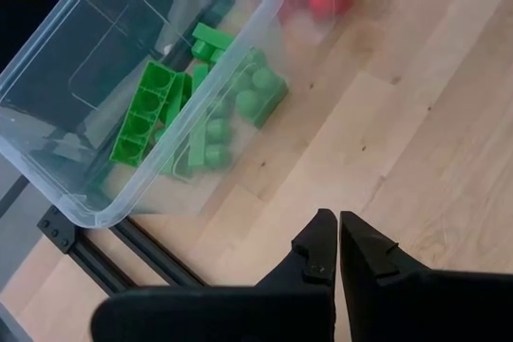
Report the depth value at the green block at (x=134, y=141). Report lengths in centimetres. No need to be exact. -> 37 cm
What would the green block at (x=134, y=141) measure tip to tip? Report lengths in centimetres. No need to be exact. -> 13 cm
